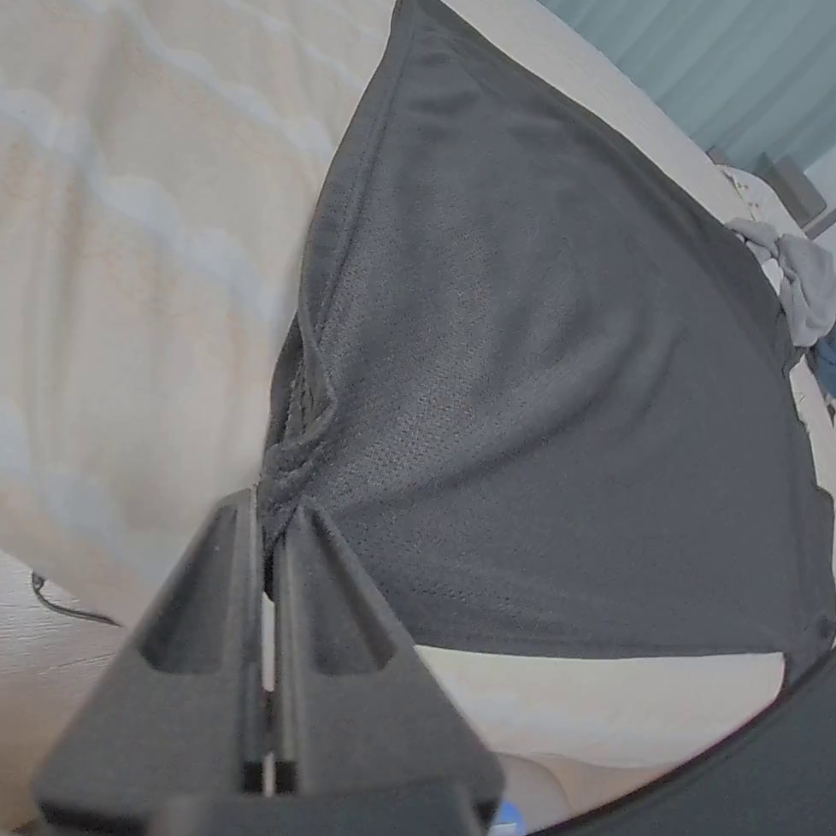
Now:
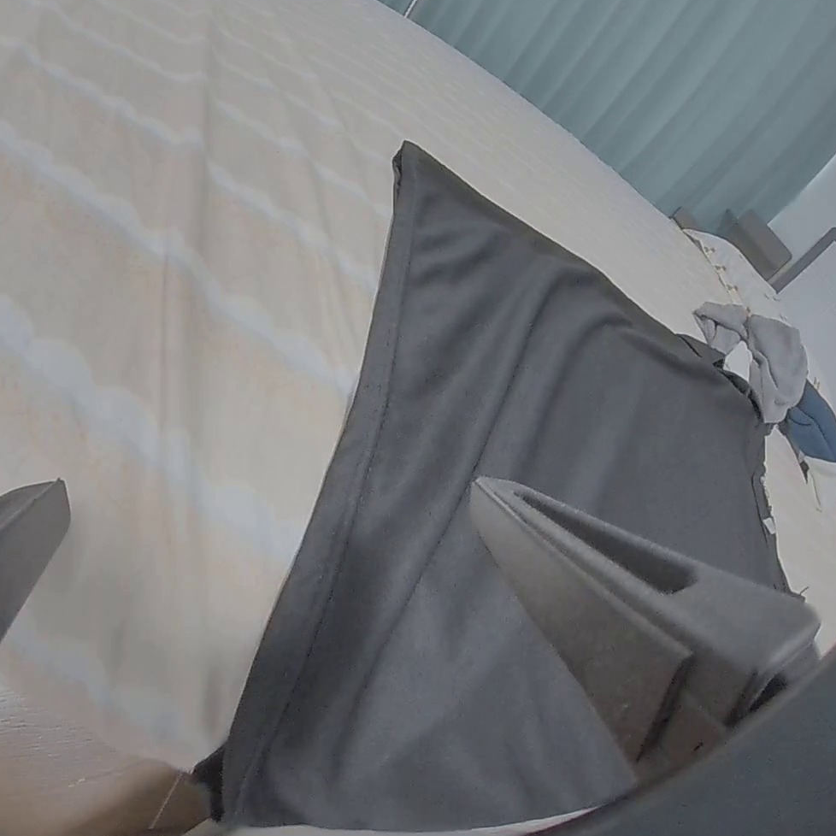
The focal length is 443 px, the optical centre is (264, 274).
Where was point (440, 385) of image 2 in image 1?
[410, 157]
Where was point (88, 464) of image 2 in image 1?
out of view
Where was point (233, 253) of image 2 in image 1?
[183, 20]
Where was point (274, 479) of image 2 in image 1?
[187, 186]
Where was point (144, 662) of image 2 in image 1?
out of view
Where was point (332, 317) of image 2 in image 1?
[286, 81]
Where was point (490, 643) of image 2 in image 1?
[464, 431]
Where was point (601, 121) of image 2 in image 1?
[632, 46]
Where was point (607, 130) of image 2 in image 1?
[638, 56]
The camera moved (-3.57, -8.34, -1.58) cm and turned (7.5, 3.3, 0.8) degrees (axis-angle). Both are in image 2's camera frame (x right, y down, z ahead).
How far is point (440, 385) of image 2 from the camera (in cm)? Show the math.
Match in image 1: (410, 157)
Lens distortion: too large to triangulate
Depth: about 21.0 cm
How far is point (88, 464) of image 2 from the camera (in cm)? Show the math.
Match in image 1: out of view, so can't triangulate
Depth: about 12.9 cm
